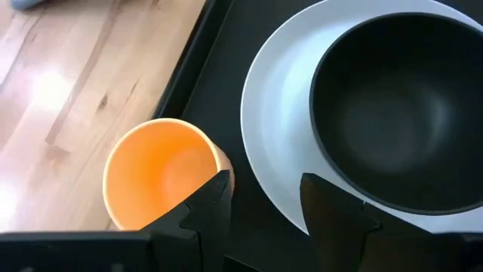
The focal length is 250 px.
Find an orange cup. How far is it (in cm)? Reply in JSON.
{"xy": [164, 159], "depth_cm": 25.2}
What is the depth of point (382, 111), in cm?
24.9
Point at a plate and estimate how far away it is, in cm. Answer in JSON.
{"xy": [284, 155], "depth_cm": 26.5}
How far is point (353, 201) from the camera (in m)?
0.07
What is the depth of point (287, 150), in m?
0.27
